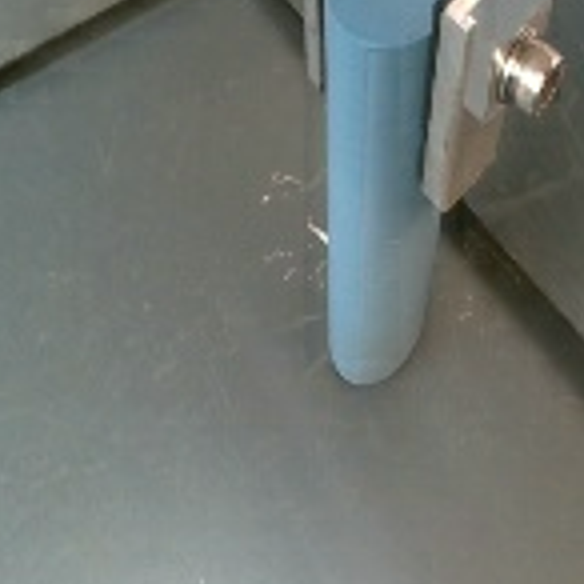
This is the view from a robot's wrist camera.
I'd like the distance from the camera to point (562, 158). Answer in centimetres. Roughly is fine. -> 18
In this picture, how far from the camera is point (570, 198) (centimetres)? Roughly is fine. -> 18
distance camera point (386, 566)
Answer in centimetres. Roughly is fine. -> 17
